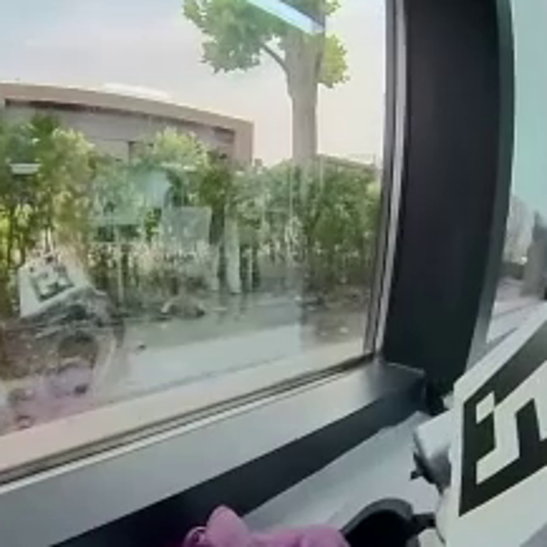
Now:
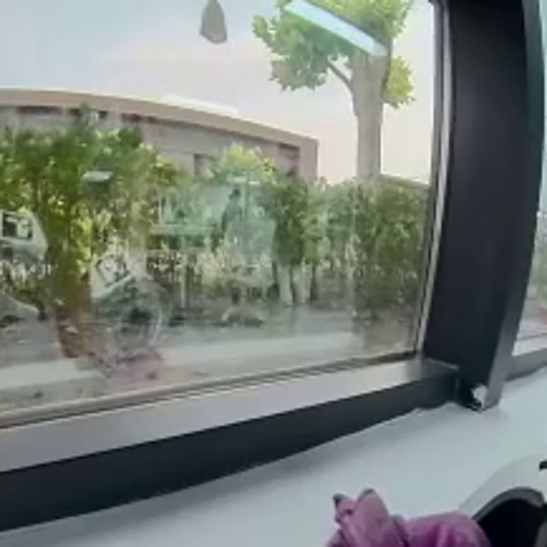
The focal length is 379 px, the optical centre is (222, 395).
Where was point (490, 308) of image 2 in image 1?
[462, 302]
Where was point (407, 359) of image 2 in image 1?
[365, 364]
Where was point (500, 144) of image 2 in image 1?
[465, 109]
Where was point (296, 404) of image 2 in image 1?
[237, 456]
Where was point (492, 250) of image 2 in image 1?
[461, 234]
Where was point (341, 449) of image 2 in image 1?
[300, 500]
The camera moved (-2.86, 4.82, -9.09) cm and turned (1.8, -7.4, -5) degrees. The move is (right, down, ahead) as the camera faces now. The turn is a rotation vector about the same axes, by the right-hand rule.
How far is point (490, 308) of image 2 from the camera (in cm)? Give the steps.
In image 1: (462, 302)
Lens distortion: too large to triangulate
Estimated depth ≈ 45.8 cm
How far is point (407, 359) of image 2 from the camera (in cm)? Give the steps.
In image 1: (365, 364)
Lens distortion: too large to triangulate
Estimated depth ≈ 54.0 cm
